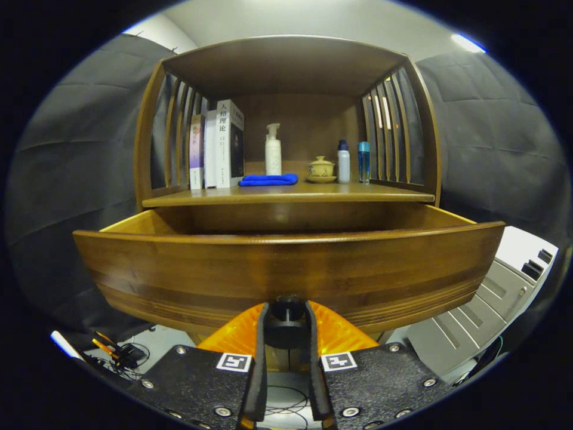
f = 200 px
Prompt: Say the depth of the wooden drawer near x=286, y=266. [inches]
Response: 5.4

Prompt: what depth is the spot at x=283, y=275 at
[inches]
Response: 5.5

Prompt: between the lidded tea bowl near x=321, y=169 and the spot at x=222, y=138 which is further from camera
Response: lidded tea bowl near x=321, y=169

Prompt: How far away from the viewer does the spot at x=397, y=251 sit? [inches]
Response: 5.3

